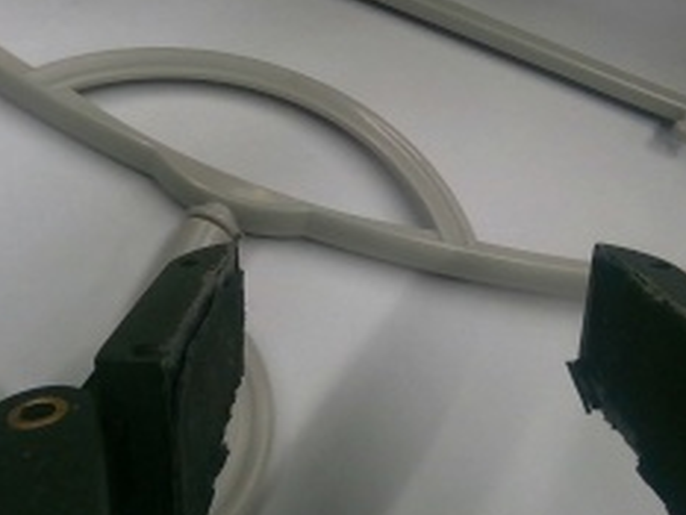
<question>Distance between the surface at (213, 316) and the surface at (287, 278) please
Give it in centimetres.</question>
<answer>approximately 7.4 cm</answer>
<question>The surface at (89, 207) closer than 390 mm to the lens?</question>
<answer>yep</answer>
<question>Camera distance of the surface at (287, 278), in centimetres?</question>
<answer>approximately 15.9 cm</answer>
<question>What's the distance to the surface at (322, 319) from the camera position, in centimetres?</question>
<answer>approximately 15.5 cm</answer>
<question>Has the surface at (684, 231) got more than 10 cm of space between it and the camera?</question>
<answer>yep</answer>
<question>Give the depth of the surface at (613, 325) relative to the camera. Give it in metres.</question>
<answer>approximately 0.091 m</answer>
